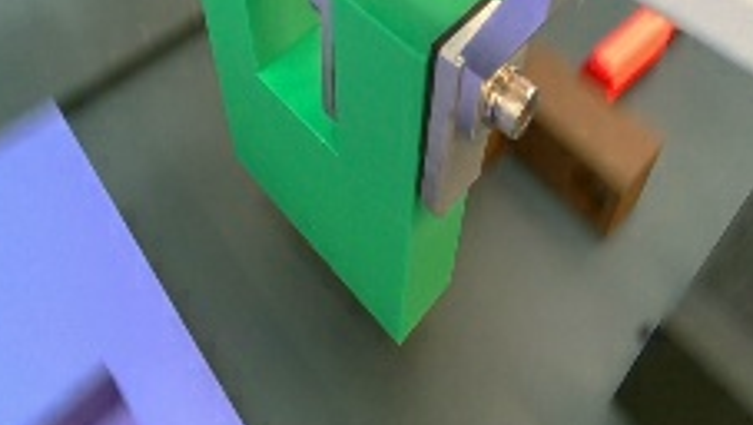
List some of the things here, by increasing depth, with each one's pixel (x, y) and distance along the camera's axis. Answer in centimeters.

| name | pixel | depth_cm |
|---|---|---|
| brown block | [598, 157] | 22.7 |
| red block | [641, 41] | 27.9 |

